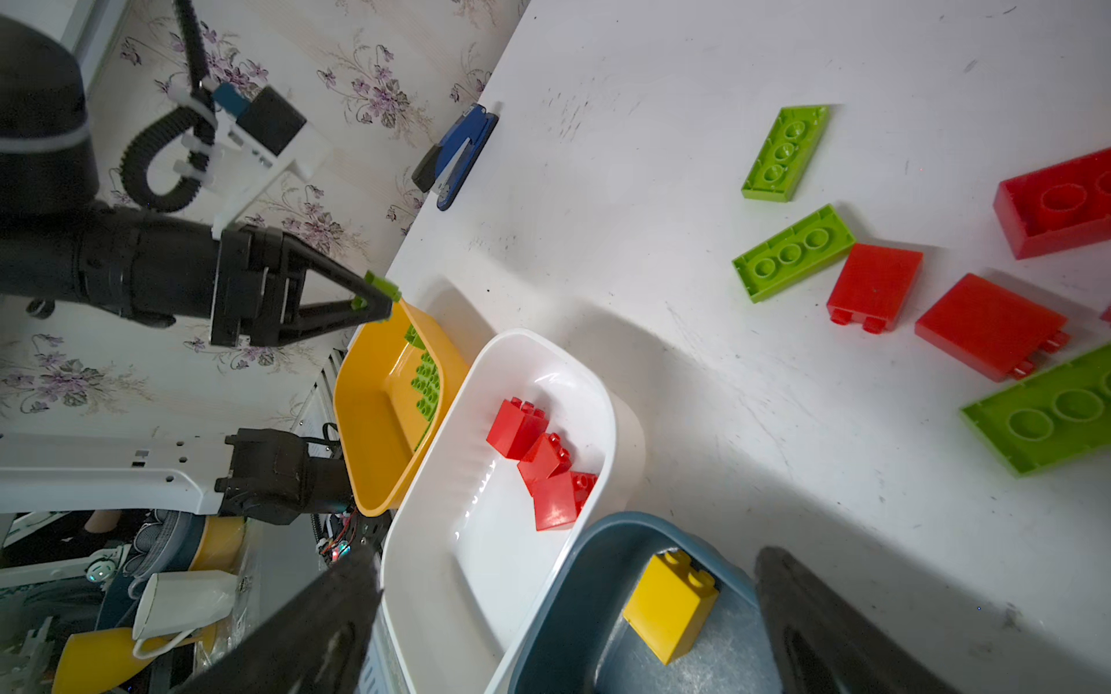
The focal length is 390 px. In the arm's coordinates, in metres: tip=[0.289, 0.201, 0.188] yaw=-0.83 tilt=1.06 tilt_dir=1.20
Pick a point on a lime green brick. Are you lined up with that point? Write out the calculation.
Lime green brick: pixel (1020, 429)
Where the gripper would land if lowered straight down: (716, 548)
Error right in the picture ≈ 0.121 m
Error up in the picture ≈ 0.043 m
Picture right, in the arm's axes = (cos(yaw), sin(yaw)) = (cos(-0.83), sin(-0.83)) = (0.675, -0.738)
Picture up, in the arm's axes = (-sin(yaw), cos(yaw)) = (0.738, 0.675)
Move = error right × picture right + error up × picture up = 0.121 × (0.675, -0.738) + 0.043 × (0.738, 0.675) = (0.113, -0.060) m
Target = tip + move = (0.289, 0.201) + (0.113, -0.060) = (0.402, 0.141) m
Length of the move = √(0.113² + (-0.060)²) = 0.128 m
Lined up (within 0.02 m)? 0.128 ≥ 0.02, so no
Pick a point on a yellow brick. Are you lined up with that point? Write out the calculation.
Yellow brick: pixel (673, 598)
Where the gripper would land if lowered straight down: (716, 548)
Error right in the picture ≈ -0.037 m
Error up in the picture ≈ -0.024 m
Picture right, in the arm's axes = (cos(yaw), sin(yaw)) = (cos(-0.83), sin(-0.83)) = (0.675, -0.738)
Picture up, in the arm's axes = (-sin(yaw), cos(yaw)) = (0.738, 0.675)
Move = error right × picture right + error up × picture up = -0.037 × (0.675, -0.738) + (-0.024) × (0.738, 0.675) = (-0.043, 0.011) m
Target = tip + move = (0.289, 0.201) + (-0.043, 0.011) = (0.246, 0.212) m
Length of the move = √((-0.043)² + 0.011²) = 0.044 m
Lined up (within 0.02 m)? 0.044 ≥ 0.02, so no
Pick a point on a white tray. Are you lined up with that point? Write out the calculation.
White tray: pixel (472, 565)
Where the gripper would land if lowered straight down: (716, 548)
Error right in the picture ≈ -0.247 m
Error up in the picture ≈ -0.018 m
Picture right, in the arm's axes = (cos(yaw), sin(yaw)) = (cos(-0.83), sin(-0.83)) = (0.675, -0.738)
Picture up, in the arm's axes = (-sin(yaw), cos(yaw)) = (0.738, 0.675)
Move = error right × picture right + error up × picture up = -0.247 × (0.675, -0.738) + (-0.018) × (0.738, 0.675) = (-0.180, 0.170) m
Target = tip + move = (0.289, 0.201) + (-0.180, 0.170) = (0.109, 0.371) m
Length of the move = √((-0.180)² + 0.170²) = 0.248 m
Lined up (within 0.02 m)? 0.248 ≥ 0.02, so no
